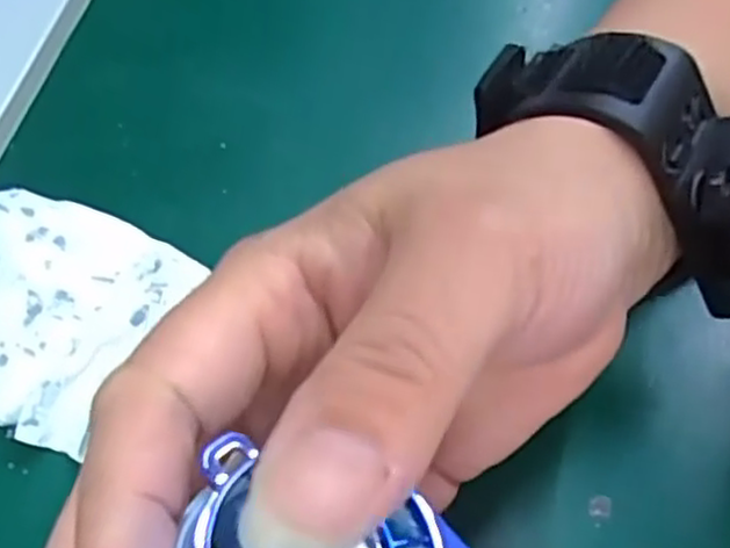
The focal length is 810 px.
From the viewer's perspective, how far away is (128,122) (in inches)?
11.82

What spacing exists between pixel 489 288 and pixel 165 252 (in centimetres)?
16.0

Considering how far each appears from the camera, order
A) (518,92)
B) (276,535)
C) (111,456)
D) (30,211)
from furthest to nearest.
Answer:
(30,211) → (518,92) → (111,456) → (276,535)

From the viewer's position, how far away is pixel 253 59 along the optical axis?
0.317m

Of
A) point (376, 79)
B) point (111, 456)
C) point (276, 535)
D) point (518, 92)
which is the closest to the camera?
point (276, 535)

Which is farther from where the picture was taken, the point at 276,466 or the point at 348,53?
the point at 348,53

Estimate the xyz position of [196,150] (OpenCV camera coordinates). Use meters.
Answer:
(-0.061, -0.045, 0.295)

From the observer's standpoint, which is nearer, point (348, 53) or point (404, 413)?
point (404, 413)

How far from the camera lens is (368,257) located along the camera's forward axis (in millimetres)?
146

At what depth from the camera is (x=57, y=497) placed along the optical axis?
237 mm

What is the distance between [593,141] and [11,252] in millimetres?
180

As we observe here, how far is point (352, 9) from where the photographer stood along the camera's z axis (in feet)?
1.074

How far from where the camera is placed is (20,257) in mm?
254

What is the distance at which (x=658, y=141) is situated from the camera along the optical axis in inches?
6.95

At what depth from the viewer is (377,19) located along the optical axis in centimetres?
32.4

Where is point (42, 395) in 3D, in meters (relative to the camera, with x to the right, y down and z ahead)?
(-0.096, 0.036, 0.236)

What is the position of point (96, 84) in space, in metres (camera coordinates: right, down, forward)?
(-0.103, -0.073, 0.310)

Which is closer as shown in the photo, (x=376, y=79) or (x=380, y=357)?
(x=380, y=357)

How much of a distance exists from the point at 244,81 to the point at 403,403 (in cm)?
22.7

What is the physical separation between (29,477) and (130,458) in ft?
0.469

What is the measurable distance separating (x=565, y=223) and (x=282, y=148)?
0.550 feet

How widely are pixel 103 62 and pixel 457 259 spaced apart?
23.6 cm

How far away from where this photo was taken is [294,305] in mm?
147
